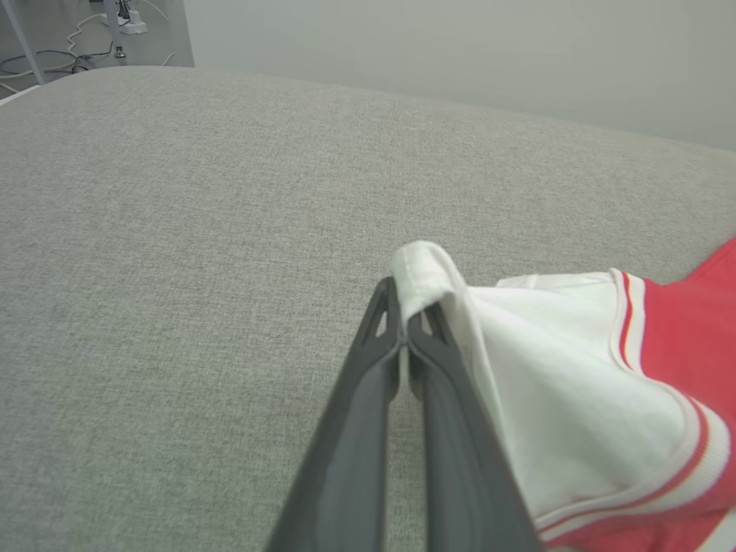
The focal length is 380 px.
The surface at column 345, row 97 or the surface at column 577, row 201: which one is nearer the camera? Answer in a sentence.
Between the surface at column 577, row 201 and the surface at column 345, row 97, the nearer to the camera turns out to be the surface at column 577, row 201.
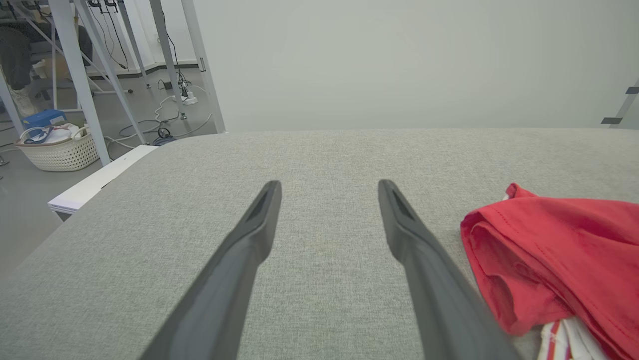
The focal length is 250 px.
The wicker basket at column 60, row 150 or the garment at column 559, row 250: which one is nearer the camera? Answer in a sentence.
Between the garment at column 559, row 250 and the wicker basket at column 60, row 150, the nearer to the camera turns out to be the garment.
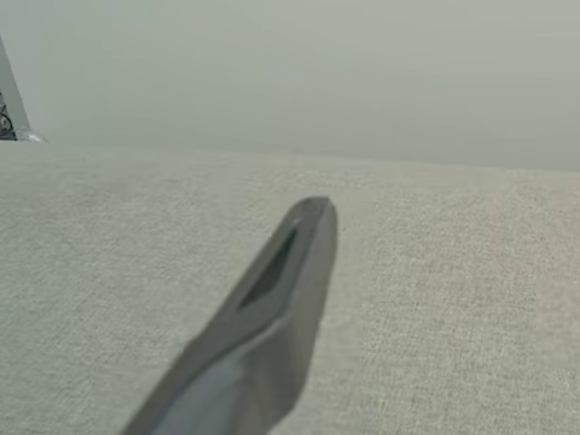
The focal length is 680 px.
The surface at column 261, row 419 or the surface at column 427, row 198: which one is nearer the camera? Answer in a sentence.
Between the surface at column 427, row 198 and the surface at column 261, row 419, the nearer to the camera turns out to be the surface at column 261, row 419.
